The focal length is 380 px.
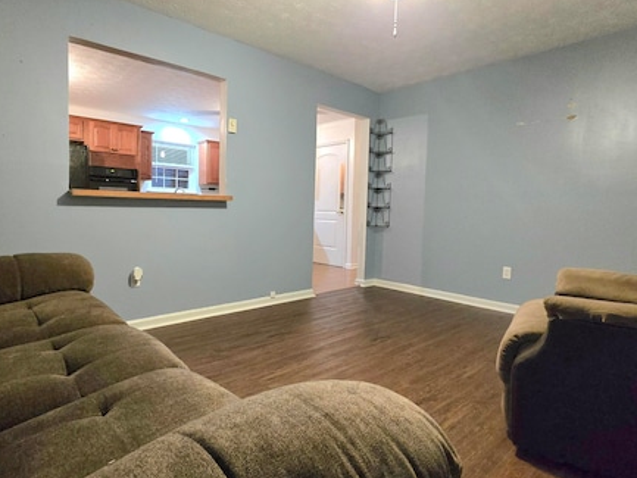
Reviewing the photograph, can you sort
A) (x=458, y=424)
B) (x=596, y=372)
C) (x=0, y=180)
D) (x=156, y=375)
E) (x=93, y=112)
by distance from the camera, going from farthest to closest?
(x=93, y=112)
(x=0, y=180)
(x=458, y=424)
(x=596, y=372)
(x=156, y=375)

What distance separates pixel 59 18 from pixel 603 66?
13.1 feet

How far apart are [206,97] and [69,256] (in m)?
3.72

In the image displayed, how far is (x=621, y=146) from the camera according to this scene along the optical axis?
10.2 feet

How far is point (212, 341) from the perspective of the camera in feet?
8.23

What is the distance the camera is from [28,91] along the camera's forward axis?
218cm

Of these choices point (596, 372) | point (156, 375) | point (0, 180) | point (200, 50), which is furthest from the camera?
point (200, 50)

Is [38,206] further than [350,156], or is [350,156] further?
[350,156]

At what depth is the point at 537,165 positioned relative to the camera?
11.4 feet

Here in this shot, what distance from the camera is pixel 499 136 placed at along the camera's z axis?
368cm

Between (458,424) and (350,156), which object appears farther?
(350,156)

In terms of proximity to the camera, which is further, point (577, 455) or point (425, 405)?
point (425, 405)

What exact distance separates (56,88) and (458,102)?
3528 mm

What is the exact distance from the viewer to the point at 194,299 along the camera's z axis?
119 inches

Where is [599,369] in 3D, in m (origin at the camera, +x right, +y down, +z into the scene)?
(0.92, 0.43, 1.31)

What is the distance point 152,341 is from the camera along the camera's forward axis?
4.03ft

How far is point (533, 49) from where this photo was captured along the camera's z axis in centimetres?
334

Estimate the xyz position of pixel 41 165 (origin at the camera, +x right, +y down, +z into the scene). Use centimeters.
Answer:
(-176, -47, 226)

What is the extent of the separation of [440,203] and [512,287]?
3.54 feet

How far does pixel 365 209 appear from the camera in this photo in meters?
4.59

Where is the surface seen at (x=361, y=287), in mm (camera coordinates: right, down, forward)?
(491, 575, 4530)

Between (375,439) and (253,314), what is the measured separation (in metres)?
2.80

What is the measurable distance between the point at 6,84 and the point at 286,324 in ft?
7.91
